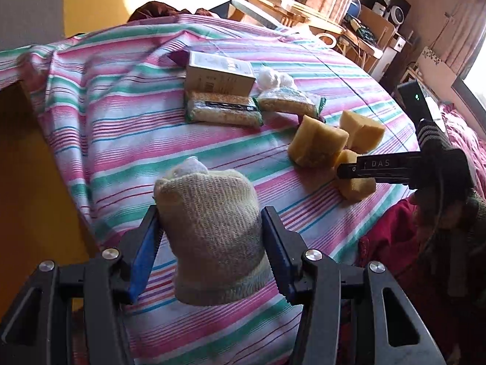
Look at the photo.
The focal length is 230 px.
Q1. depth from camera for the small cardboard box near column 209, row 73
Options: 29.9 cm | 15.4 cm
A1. 29.9 cm

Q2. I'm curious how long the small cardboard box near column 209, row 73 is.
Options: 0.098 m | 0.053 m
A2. 0.098 m

